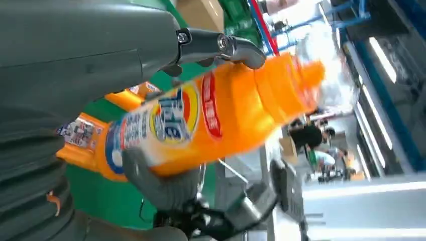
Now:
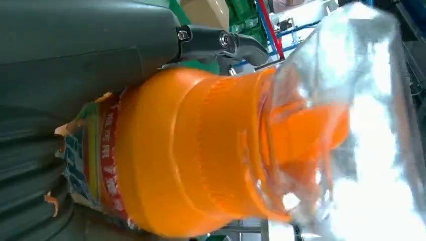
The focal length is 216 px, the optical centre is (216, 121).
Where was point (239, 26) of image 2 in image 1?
[234, 28]
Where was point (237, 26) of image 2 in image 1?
[232, 29]
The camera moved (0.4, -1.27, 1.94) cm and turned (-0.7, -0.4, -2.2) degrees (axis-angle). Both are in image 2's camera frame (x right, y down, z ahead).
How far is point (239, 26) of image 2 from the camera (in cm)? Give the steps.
Match in image 1: (234, 28)
Lens distortion: small
With the camera's turn undone = (234, 28) rotated by (0.7, 0.4, 2.2) degrees = (239, 26)
Shift in x = 239 - 239 = 0 px, too small to triangulate
Estimated depth ≈ 268.6 cm
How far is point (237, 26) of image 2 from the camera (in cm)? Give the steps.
Match in image 1: (232, 29)
Lens distortion: small
With the camera's turn undone = (232, 29) rotated by (0.7, 0.4, 2.2) degrees = (237, 27)
Shift in y = 27 - 26 = 1 px, too small to triangulate
Estimated depth ≈ 268.4 cm
